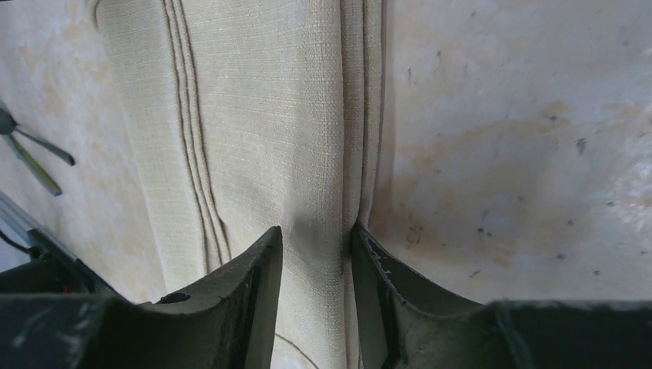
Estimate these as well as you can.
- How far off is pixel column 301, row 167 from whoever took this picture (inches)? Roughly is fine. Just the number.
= 6
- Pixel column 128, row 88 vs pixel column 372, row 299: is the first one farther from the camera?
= Yes
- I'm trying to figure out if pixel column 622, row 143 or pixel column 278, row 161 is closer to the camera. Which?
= pixel column 622, row 143
